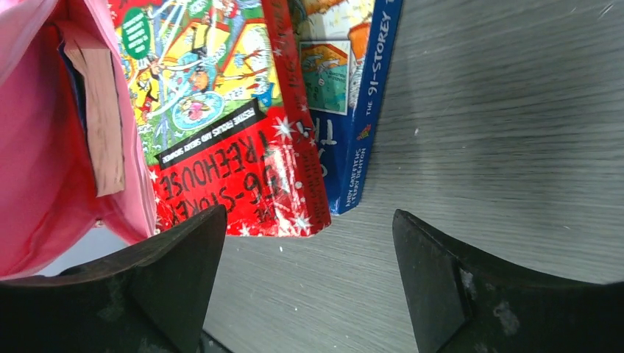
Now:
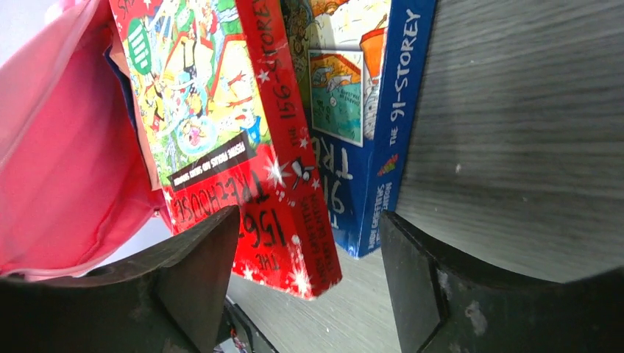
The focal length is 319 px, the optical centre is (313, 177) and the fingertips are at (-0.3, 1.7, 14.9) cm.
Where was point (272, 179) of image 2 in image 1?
[280, 135]
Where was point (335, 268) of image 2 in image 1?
[326, 213]
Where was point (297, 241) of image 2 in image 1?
[300, 186]
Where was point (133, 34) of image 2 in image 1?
[130, 21]
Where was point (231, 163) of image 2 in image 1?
[236, 129]
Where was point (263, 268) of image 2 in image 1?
[261, 221]
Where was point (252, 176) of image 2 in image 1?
[259, 137]
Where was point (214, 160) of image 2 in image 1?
[217, 130]
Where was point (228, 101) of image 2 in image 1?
[241, 74]
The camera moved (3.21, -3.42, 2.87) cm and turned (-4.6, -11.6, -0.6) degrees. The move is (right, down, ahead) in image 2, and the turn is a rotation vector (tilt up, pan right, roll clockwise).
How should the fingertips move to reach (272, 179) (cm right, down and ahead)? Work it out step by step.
Same point in image 1: (280, 135)
Lens distortion: small
With the camera's turn undone = (280, 135) rotated by (4.6, 11.6, 0.6) degrees = (345, 109)
Parallax in x = 345 − 272 = 73 px
Pixels from centre = 345 − 313 = 32 px
Depth = (focal length × move right − pixels from centre × move ahead) / parallax = (319 × 3.21 − 32 × 2.87) / 73 = (1023.99 − 91.84) / 73 = 932.15 / 73 = 12.8 cm
Right of the camera = (x − centre x) × depth / focal length = (272 − 313) × 12.8 / 319 = -1.6 cm
Down from the camera = (y − centre y) × depth / focal length = (179 − 177) × 12.8 / 319 = 0.1 cm
Offset = (right, down, depth) − fingertips = (-1.6, 0.1, 12.8) − (-0.3, 1.7, 14.9) = (-1.3, -1.6, -2.1) cm
Between the fingers? no
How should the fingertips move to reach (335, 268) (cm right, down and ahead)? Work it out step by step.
Same point in image 1: (326, 213)
Lens distortion: small
With the camera's turn undone = (326, 213) rotated by (4.6, 11.6, 0.6) degrees = (392, 188)
Parallax in y = 188 − 268 = -80 px
Pixels from centre = 188 − 177 = 11 px
Depth = (focal length × move down − pixels from centre × move ahead) / parallax = (319 × (-3.42) − 11 × 2.87) / (-80) = (-1090.98 − 31.57) / (-80) = -1122.55 / (-80) = 14.0 cm
Right of the camera = (x − centre x) × depth / focal length = (335 − 313) × 14.0 / 319 = 1.0 cm
Down from the camera = (y − centre y) × depth / focal length = (268 − 177) × 14.0 / 319 = 4.0 cm
Offset = (right, down, depth) − fingertips = (1.0, 4.0, 14.0) − (-0.3, 1.7, 14.9) = (1.3, 2.3, -0.9) cm
Between the fingers? yes
